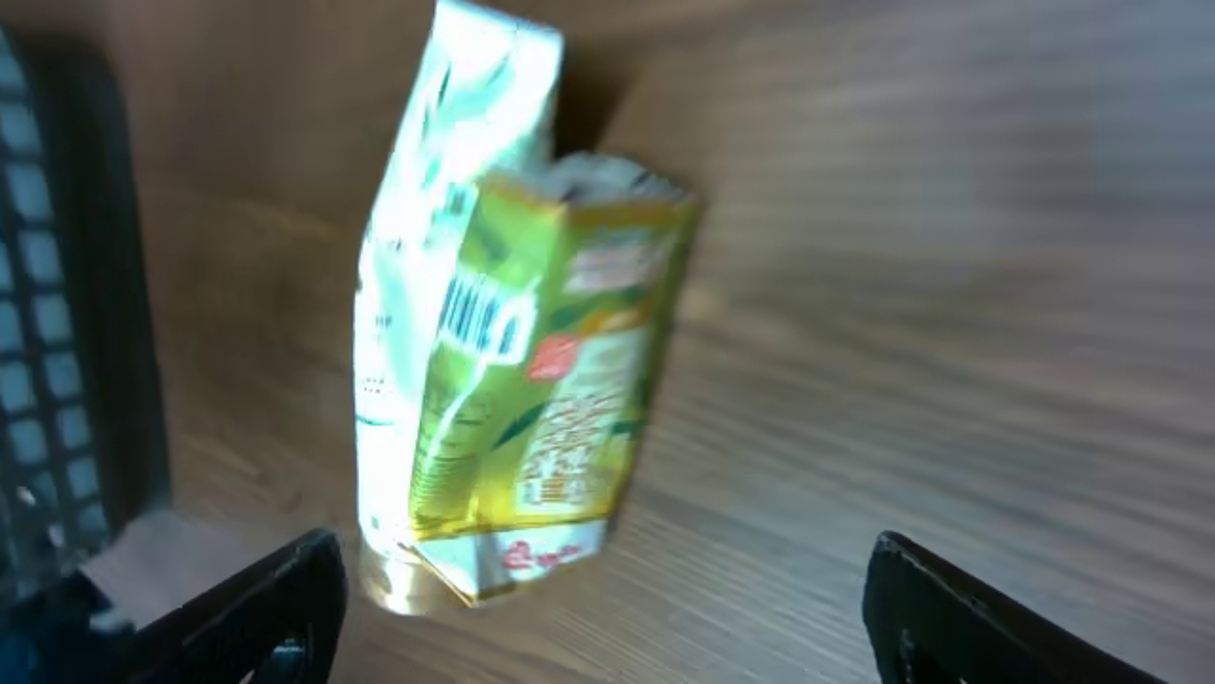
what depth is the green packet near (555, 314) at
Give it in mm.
168 mm
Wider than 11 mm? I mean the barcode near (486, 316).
Yes
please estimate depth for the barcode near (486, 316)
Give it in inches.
6.6 in
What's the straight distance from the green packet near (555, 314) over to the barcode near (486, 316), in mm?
18 mm
